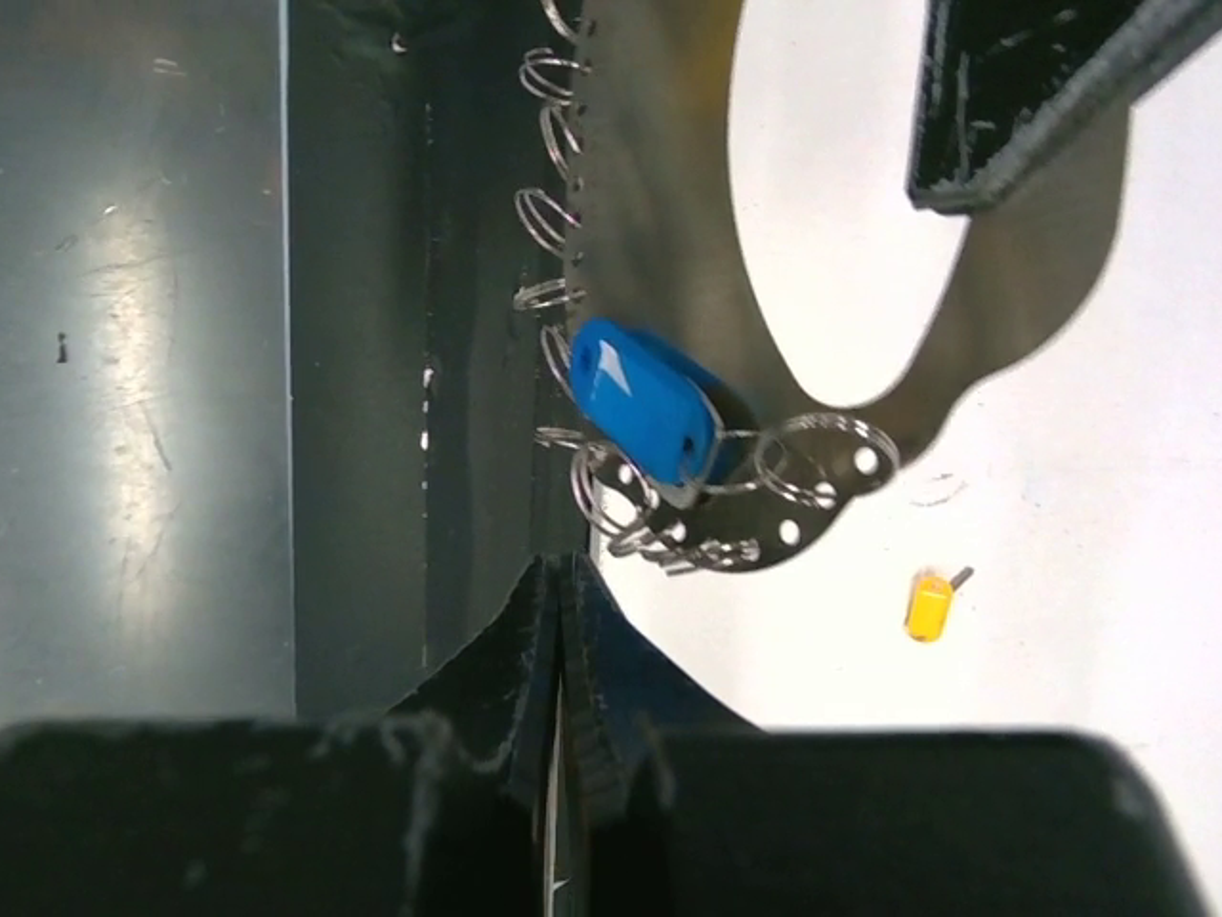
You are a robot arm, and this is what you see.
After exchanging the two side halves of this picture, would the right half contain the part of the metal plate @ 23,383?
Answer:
Yes.
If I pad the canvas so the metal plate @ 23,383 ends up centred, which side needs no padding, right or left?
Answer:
Right.
